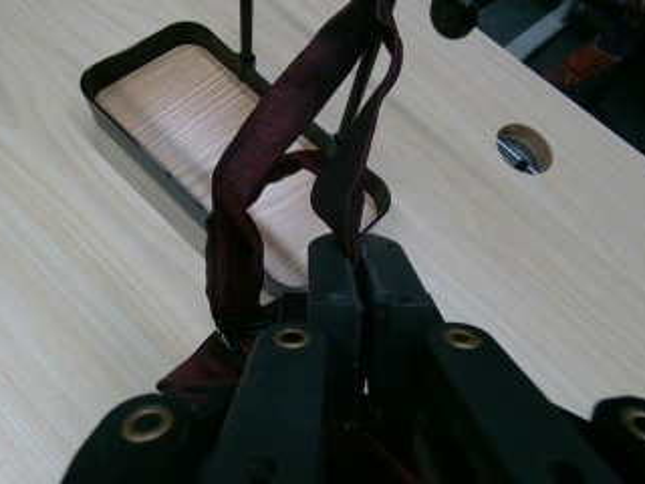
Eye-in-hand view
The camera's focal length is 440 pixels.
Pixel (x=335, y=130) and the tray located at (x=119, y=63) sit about 15.6 cm from each other.
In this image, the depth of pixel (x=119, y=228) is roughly 26.9 cm.
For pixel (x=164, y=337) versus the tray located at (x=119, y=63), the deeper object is the tray located at (x=119, y=63).
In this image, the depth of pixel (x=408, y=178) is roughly 32.4 cm.
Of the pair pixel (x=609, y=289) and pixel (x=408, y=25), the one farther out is pixel (x=408, y=25).
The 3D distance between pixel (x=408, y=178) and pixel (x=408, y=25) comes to 16.2 cm.
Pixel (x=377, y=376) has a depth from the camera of 7.9 cm.
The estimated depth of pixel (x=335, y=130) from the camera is 32.7 cm.
